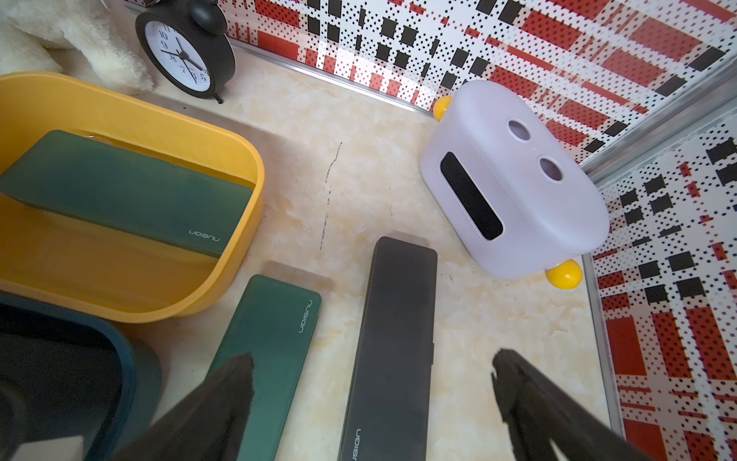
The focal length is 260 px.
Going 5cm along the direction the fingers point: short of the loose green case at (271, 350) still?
Yep
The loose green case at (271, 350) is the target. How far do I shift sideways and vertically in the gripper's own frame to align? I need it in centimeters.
8.6cm left, 9.8cm down
